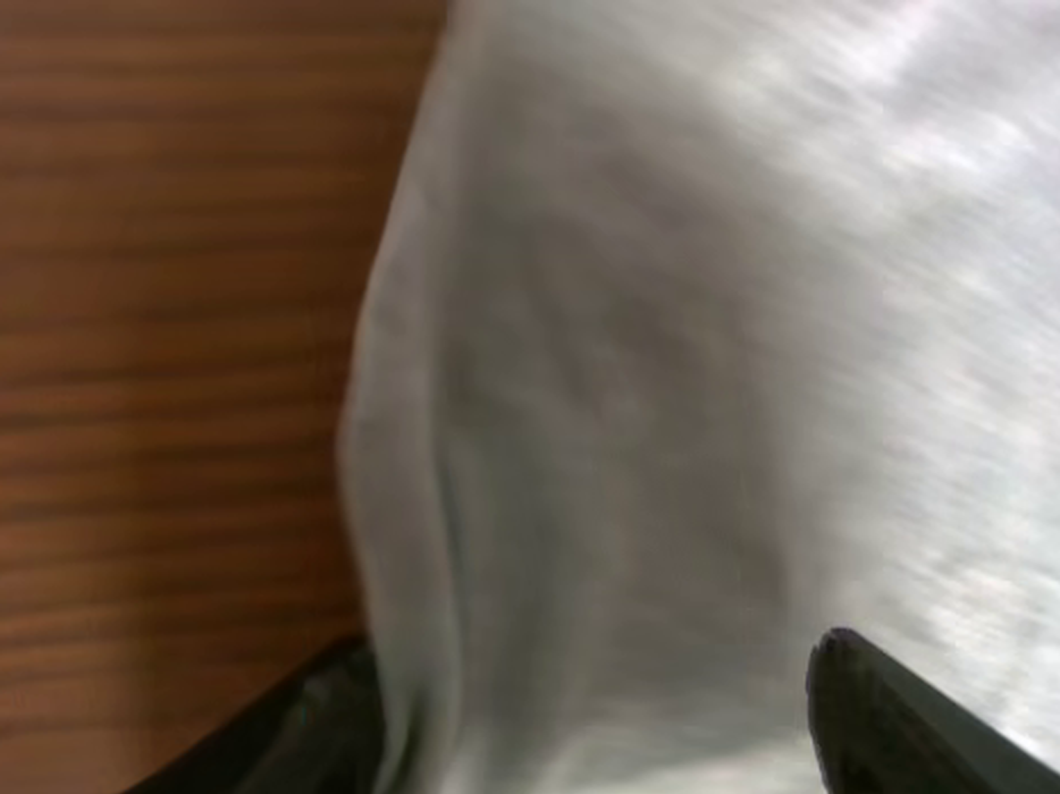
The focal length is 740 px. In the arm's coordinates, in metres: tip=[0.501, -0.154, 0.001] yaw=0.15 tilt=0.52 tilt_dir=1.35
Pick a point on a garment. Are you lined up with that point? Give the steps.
Garment: pixel (843, 318)
Going straight down, the gripper lands at: (582, 657)
Gap right in the picture ≈ 0.040 m
Gap up in the picture ≈ 0.048 m
Picture right, in the arm's axes = (cos(yaw), sin(yaw)) = (cos(0.15), sin(0.15)) = (0.989, 0.149)
Picture up, in the arm's axes = (-sin(yaw), cos(yaw)) = (-0.149, 0.989)
Move = gap right × picture right + gap up × picture up = 0.040 × (0.989, 0.149) + 0.048 × (-0.149, 0.989) = (0.032, 0.053) m
Target = tip + move = (0.501, -0.154) + (0.032, 0.053) = (0.533, -0.101) m
Length of the move = √(0.032² + 0.053²) = 0.062 m
Lined up (within 0.02 m)? 0.062 ≥ 0.02, so no
